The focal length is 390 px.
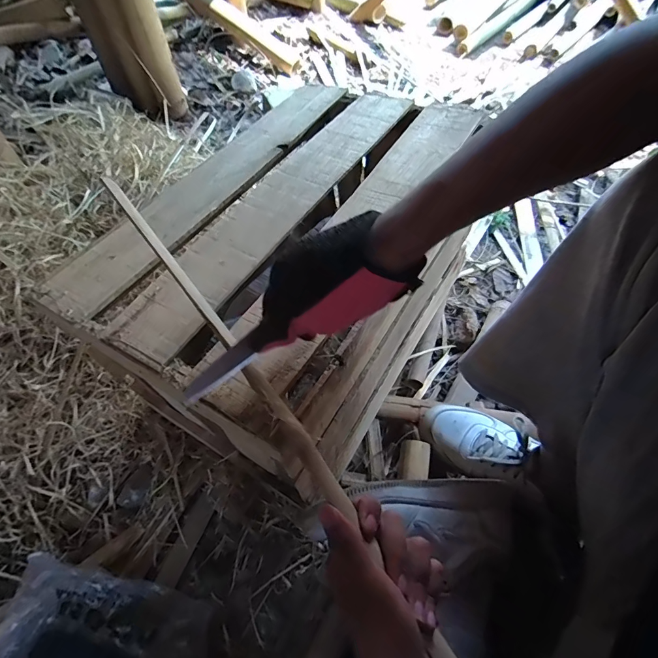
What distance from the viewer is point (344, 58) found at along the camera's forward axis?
152.5 cm

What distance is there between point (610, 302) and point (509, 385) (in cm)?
17.4

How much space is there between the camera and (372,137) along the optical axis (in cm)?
58.4

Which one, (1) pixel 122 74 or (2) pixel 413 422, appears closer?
(2) pixel 413 422

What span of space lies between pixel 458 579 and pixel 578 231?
1.338ft

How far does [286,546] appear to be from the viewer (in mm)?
636

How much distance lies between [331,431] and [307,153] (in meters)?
0.40

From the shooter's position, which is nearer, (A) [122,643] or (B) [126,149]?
(A) [122,643]

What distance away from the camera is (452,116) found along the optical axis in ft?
1.96

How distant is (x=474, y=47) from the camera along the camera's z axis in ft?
5.32

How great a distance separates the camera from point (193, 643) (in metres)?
0.54

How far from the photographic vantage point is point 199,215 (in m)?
0.51

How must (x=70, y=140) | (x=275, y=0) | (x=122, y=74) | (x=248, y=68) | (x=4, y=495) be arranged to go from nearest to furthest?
(x=4, y=495), (x=70, y=140), (x=122, y=74), (x=248, y=68), (x=275, y=0)

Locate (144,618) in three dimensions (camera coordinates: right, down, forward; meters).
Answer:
(-0.265, 0.416, 0.553)

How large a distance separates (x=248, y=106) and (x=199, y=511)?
1.28 m

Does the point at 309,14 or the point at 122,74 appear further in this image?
the point at 309,14

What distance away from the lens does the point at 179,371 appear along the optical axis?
0.38m

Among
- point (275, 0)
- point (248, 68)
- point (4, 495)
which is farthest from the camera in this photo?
point (275, 0)

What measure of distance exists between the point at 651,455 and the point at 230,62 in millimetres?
1715

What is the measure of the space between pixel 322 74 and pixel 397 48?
41.9cm

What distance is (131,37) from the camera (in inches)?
42.16

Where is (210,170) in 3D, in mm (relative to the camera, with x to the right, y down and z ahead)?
(-177, -236, 575)

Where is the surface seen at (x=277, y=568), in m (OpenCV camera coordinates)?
(-0.084, 0.386, 0.622)
